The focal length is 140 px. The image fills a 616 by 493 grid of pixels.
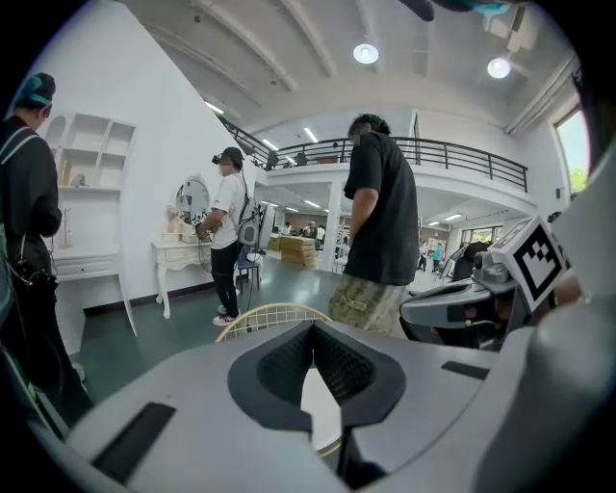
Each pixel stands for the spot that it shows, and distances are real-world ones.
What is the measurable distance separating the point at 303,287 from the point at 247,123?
21.645 feet

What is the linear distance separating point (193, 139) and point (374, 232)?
227.4 cm

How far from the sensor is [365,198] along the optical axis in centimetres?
55.6

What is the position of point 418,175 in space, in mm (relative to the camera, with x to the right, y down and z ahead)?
(2300, -1565, 2518)

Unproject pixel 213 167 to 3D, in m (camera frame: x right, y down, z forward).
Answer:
(-1.343, -1.119, 1.623)

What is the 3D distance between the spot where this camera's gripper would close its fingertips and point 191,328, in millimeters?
1654

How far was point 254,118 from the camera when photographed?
430.7 centimetres

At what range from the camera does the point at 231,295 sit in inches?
48.07

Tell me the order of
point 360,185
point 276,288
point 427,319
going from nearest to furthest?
1. point 427,319
2. point 360,185
3. point 276,288

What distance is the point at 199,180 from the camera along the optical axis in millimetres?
1507

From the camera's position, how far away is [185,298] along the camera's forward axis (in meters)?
1.485

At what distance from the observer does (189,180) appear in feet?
4.537

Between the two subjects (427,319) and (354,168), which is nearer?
(427,319)

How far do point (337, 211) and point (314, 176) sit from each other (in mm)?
1137

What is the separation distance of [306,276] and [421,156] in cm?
392.1

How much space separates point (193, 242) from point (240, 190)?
2.836ft

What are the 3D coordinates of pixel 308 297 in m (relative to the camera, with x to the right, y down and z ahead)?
(-0.040, 0.750, 2.171)

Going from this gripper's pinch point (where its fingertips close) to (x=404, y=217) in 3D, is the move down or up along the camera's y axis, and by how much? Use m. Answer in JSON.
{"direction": "up", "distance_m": 0.196}

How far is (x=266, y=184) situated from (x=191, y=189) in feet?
10.072

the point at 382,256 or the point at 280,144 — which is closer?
the point at 382,256

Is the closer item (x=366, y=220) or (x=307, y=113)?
(x=366, y=220)

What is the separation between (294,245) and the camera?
13.129 ft

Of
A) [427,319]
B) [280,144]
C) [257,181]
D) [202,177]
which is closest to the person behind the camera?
[427,319]

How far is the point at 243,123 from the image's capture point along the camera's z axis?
15.086 ft

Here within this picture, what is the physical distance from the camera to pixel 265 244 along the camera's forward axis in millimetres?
1248

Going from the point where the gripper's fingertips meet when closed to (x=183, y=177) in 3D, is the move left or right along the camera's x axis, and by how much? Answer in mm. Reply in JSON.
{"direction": "left", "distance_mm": 1541}

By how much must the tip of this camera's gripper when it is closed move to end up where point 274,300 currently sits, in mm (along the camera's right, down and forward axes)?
(-511, 677, 1812)
